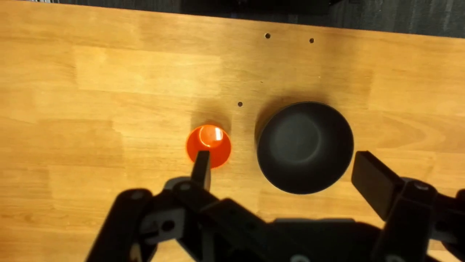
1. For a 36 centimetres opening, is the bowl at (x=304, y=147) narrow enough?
Yep
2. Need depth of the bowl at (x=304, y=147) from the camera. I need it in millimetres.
527 millimetres
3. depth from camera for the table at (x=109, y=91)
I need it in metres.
0.502 metres
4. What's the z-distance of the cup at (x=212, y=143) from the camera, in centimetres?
52.9 centimetres
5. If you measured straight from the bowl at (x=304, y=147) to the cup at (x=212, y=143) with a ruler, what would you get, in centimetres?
18.3 centimetres
